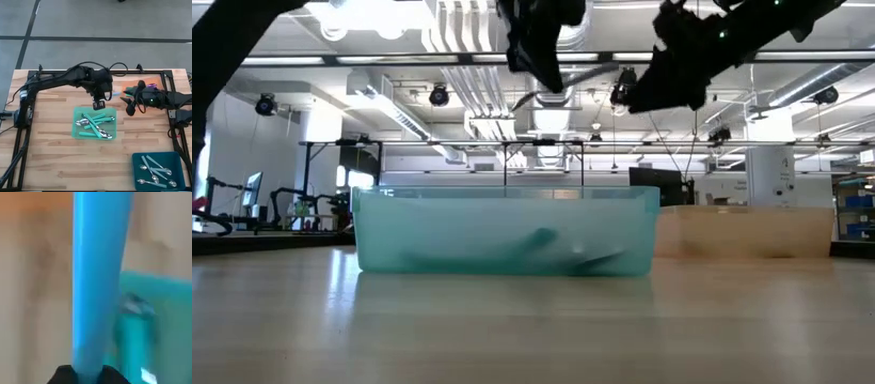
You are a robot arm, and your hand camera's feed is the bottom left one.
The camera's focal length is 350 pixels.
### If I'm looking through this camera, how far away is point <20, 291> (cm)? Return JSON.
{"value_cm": 32.5}

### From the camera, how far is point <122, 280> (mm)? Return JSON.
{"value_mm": 337}

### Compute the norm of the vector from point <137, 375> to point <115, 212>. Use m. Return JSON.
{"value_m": 0.247}

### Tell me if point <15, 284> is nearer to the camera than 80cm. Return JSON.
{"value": true}

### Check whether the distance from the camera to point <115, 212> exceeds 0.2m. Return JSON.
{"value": false}

